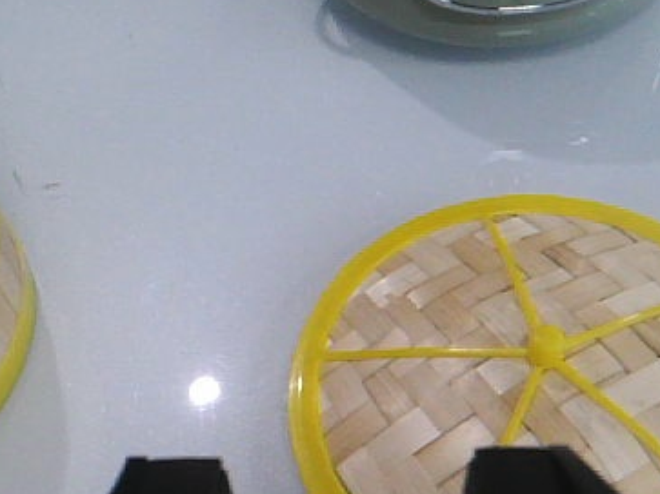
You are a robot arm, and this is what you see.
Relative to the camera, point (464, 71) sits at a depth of 54 cm.
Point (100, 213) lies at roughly 49 cm from the camera.
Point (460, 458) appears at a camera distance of 35 cm.
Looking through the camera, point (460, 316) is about 39 cm away.
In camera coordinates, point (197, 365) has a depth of 42 cm.
